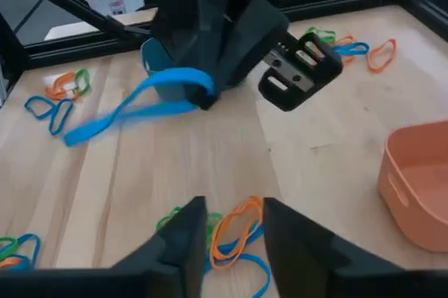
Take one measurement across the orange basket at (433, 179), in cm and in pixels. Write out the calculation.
Actual span: about 11.1 cm
Edge pixels: (433, 122), (433, 250)
Span in the image = 250 - 122 = 128 px
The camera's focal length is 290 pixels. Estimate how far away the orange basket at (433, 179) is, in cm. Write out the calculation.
Depth = focal length * actual span / span in the image = 290 * 11.1 / 128 = 25.1 cm
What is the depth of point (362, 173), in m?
0.298
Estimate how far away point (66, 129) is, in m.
0.418
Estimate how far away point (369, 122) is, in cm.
34.2
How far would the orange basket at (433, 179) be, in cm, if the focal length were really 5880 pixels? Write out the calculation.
Depth = focal length * actual span / span in the image = 5880 * 11.1 / 128 = 509.9 cm
